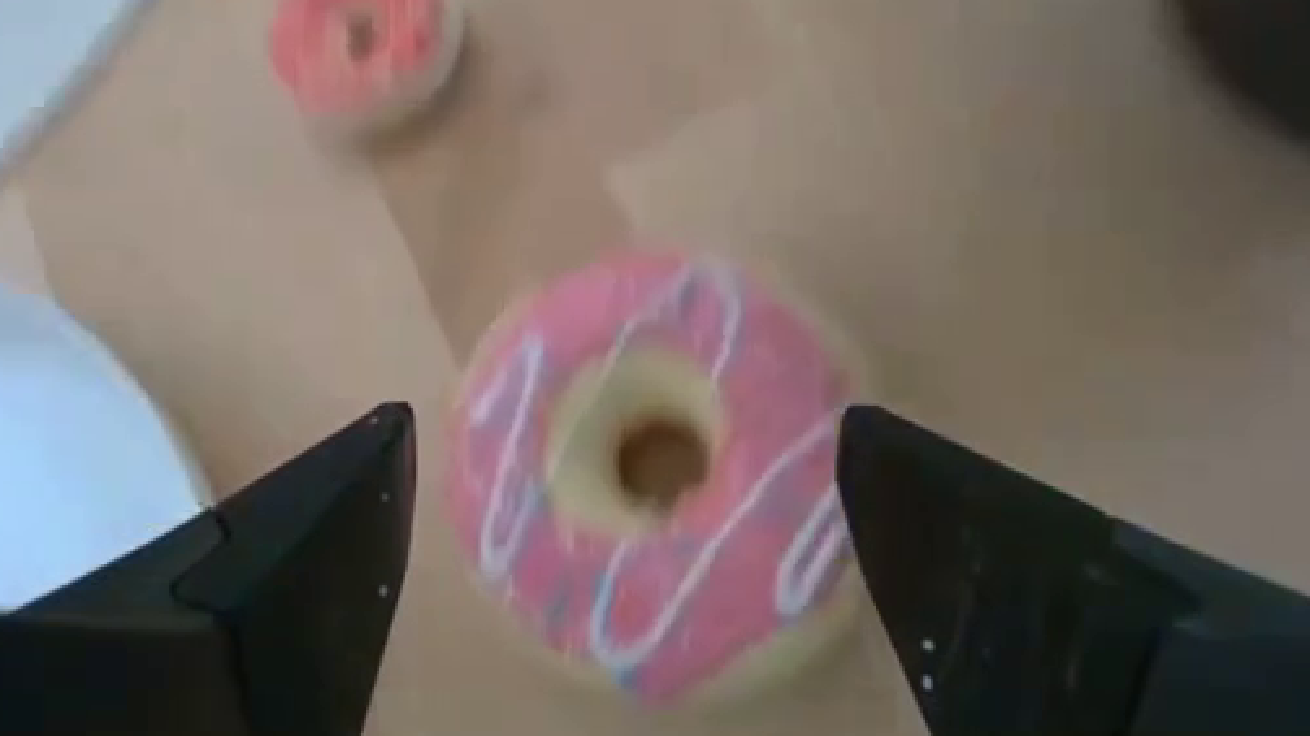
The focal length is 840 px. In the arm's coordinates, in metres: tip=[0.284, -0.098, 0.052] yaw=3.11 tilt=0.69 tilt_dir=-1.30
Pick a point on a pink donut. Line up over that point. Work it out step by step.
Pink donut: pixel (653, 474)
Going straight down, the gripper lands at: (660, 498)
Error right in the image ≈ -0.002 m
Error up in the image ≈ 0.005 m
Image right, in the arm's axes = (cos(yaw), sin(yaw)) = (cos(3.11), sin(3.11)) = (-1.000, 0.032)
Image up, in the arm's axes = (-sin(yaw), cos(yaw)) = (-0.032, -1.000)
Move = error right * image right + error up * image up = -0.002 * (-1.000, 0.032) + 0.005 * (-0.032, -1.000) = (0.002, -0.005) m
Goal = tip + move = (0.284, -0.098) + (0.002, -0.005) = (0.286, -0.103) m
Length of the move = sqrt(0.002^2 + (-0.005)^2) = 0.005 m
Already lined up (within 0.02 m)? 0.005 < 0.02, so yes
